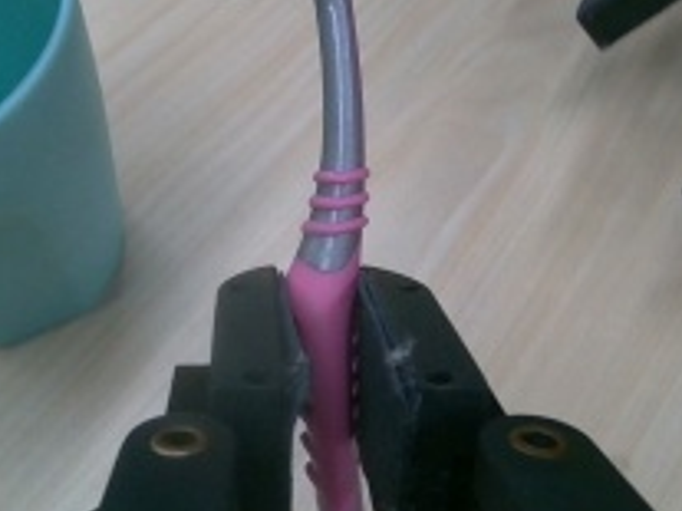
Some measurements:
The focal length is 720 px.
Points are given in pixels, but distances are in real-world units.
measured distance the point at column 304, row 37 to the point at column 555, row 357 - 14.7 cm
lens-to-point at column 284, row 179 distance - 24.5 cm
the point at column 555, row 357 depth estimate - 22.7 cm
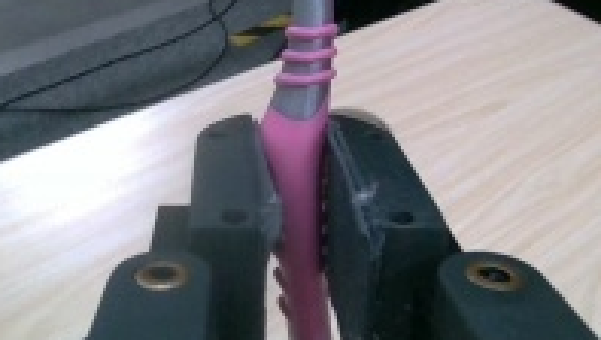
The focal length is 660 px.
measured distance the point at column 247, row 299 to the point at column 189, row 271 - 1.0 cm
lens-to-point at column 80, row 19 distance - 175.3 cm
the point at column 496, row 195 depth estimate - 37.0 cm
